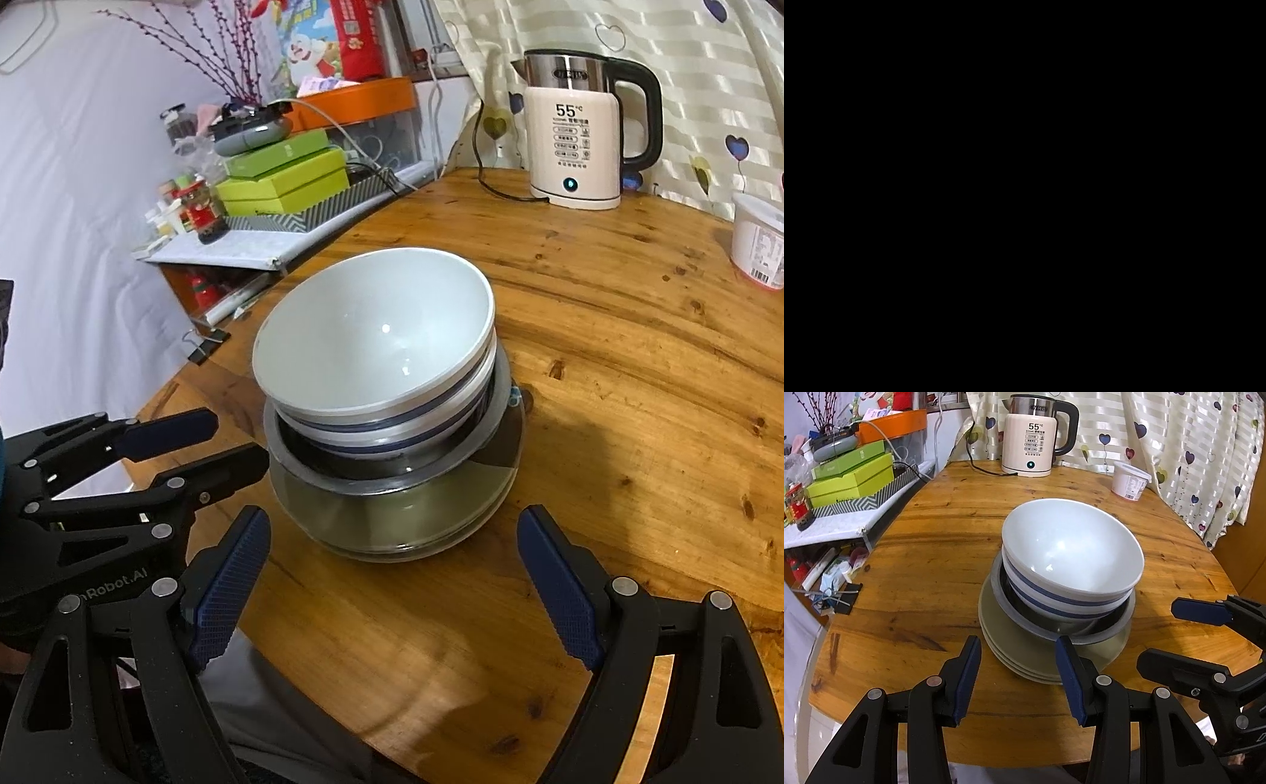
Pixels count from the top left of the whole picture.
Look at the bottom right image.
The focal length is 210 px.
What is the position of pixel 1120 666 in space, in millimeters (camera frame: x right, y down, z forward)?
(98, 80, 185)

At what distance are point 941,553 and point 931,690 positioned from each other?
0.757ft

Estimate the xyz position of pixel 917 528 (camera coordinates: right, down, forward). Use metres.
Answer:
(-0.178, -0.100, 0.303)

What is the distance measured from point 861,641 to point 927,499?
32.4 cm

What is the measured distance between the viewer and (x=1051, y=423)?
0.402 m

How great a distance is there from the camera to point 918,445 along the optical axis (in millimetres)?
526

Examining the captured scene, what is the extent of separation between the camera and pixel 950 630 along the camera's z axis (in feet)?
0.640

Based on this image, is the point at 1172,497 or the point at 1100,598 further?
the point at 1172,497

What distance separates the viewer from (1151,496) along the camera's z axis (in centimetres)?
58.1

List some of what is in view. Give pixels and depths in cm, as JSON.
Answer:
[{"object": "metal dish", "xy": [1124, 620], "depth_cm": 14.7}, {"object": "bowls", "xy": [1072, 555], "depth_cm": 18.9}]

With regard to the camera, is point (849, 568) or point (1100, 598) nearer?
point (1100, 598)

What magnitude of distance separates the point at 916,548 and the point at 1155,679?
0.312m

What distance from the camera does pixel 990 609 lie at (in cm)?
17.9

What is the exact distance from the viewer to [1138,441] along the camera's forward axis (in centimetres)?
52.8

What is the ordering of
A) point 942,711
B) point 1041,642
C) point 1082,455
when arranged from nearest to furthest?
1. point 942,711
2. point 1041,642
3. point 1082,455

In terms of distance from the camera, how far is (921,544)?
0.910 feet

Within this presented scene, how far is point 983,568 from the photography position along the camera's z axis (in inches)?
10.01

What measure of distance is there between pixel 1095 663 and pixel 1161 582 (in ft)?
0.706
